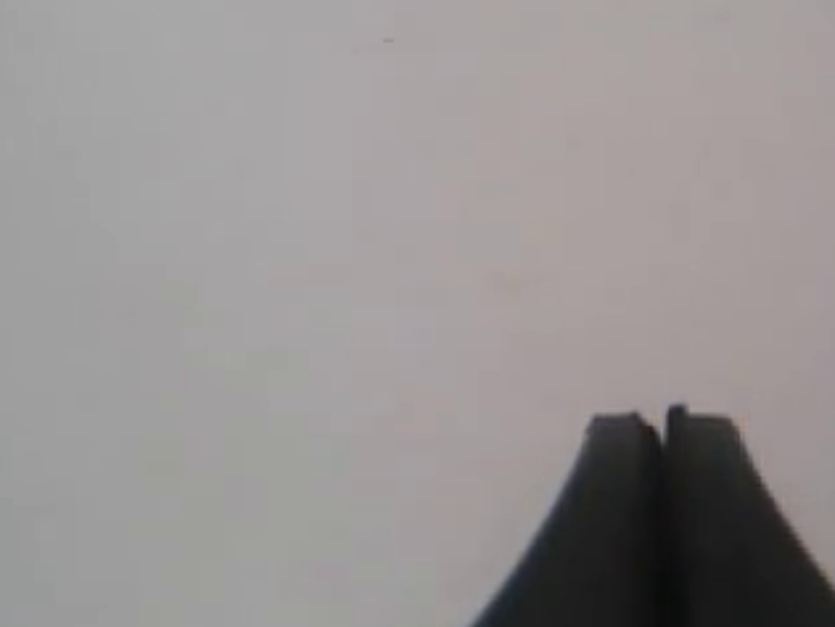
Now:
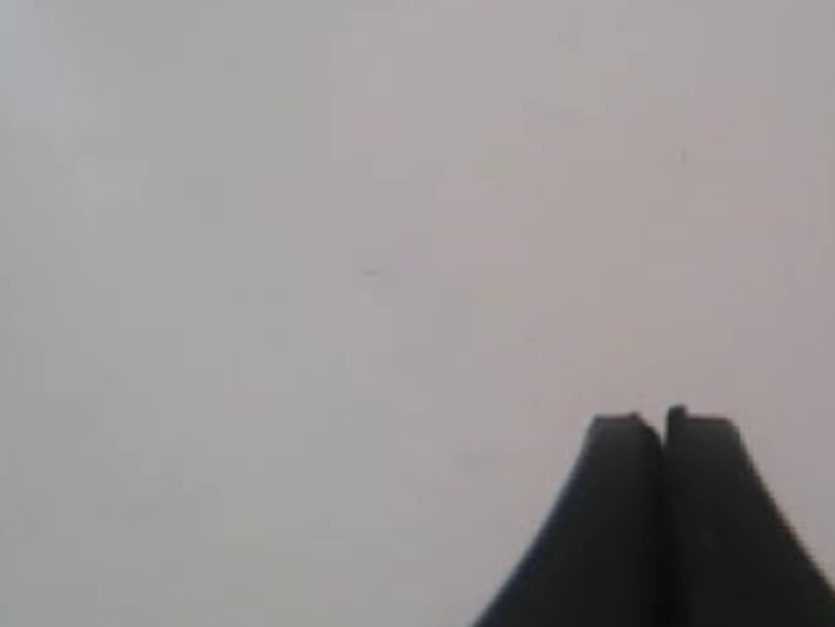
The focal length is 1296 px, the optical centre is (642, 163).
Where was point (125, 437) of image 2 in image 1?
[109, 219]
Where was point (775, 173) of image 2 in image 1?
out of view
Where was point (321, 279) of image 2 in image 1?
[340, 41]
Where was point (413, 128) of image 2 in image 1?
out of view
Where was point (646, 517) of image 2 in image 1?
on the gripper
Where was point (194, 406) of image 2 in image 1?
[189, 187]
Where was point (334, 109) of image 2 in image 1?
out of view
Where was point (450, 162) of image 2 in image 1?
out of view
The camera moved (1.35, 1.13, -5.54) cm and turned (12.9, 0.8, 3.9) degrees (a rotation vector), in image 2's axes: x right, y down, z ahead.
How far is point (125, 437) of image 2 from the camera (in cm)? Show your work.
Same point in image 1: (109, 219)
Lens distortion: small
Without the rotation = (109, 219) rotated by (-12.9, -0.8, -3.9) degrees = (82, 560)
Disparity in y = 560 - 437 = 123 px
Pixels from centre = 560 - 163 = 397 px
Depth = (focal length * move down - pixels from centre * move ahead) / disparity = (1296 * 1.13 - 397 * (-5.54)) / 123 = (1464.48 - (-2199.38)) / 123 = 3663.86 / 123 = 29.8 cm
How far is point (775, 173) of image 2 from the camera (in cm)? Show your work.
Same point in image 1: out of view, so can't triangulate
Depth by eye: about 34.1 cm
